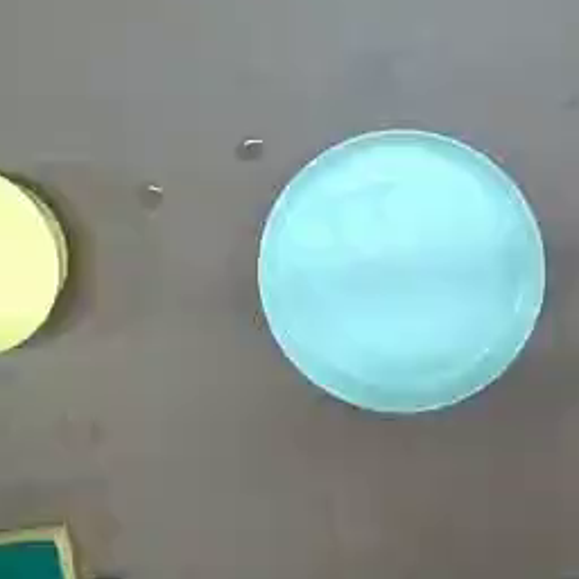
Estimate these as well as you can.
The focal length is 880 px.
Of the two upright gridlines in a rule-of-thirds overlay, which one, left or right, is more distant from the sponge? Right
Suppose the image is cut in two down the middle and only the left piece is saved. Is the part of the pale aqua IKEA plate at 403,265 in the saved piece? No
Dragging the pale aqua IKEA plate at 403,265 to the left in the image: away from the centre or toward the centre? Toward the centre
